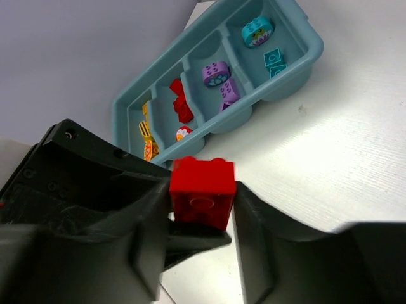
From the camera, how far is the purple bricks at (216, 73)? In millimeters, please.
Roughly 550 mm.
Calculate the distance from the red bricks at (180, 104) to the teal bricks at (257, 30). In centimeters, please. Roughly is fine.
Roughly 24 cm.
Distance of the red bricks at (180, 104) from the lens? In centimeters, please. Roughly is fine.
62 cm from the camera.
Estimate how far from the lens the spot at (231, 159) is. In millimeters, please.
Its depth is about 508 mm.
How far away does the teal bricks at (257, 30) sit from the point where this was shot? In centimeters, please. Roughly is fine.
The camera is 51 cm from the teal bricks at (257, 30).
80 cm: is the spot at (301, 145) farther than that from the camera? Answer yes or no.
no
